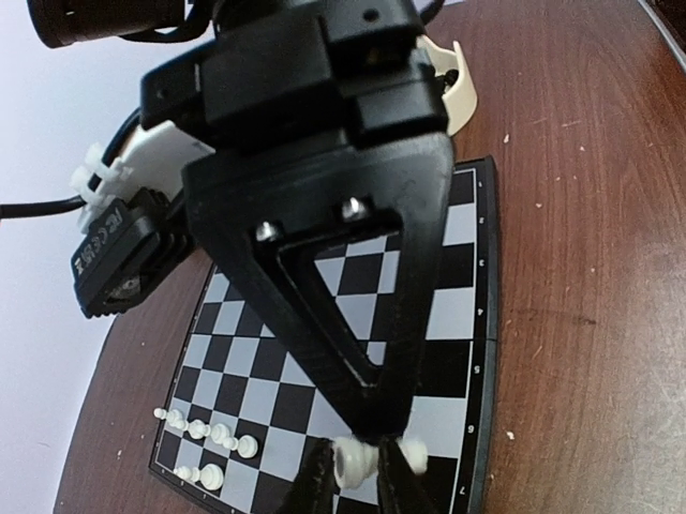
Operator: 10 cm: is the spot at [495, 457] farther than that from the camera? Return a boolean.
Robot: true
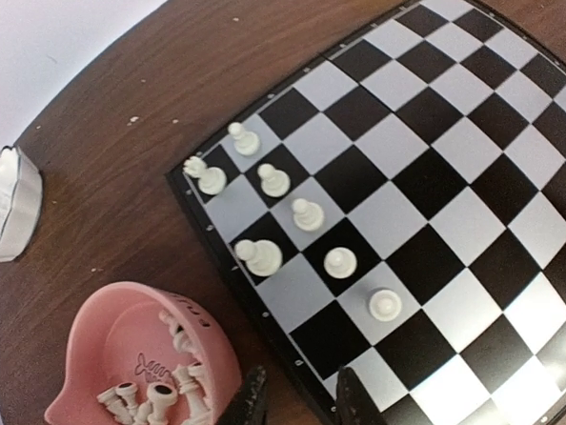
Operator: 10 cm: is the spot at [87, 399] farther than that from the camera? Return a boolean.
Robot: true
